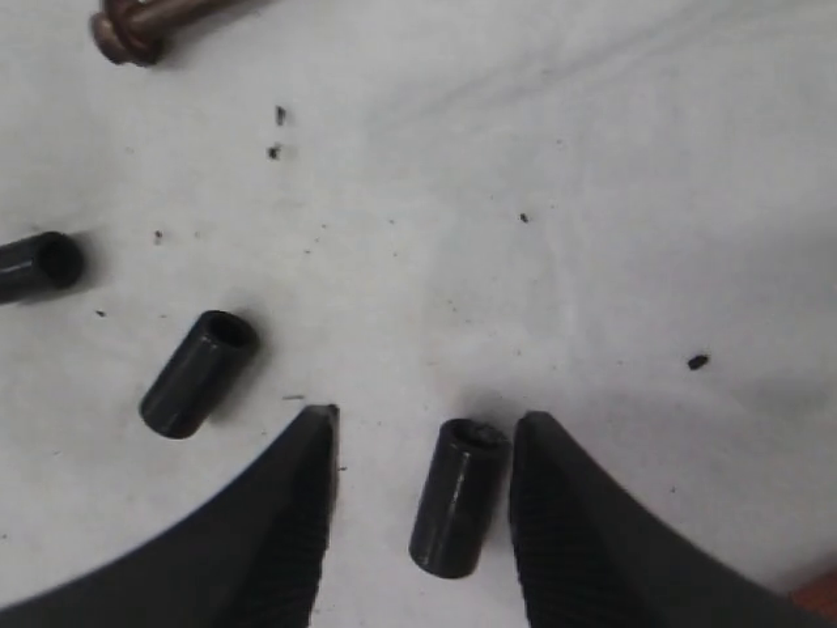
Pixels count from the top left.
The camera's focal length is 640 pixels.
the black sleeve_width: 0.7 inches
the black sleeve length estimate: 1.5 inches
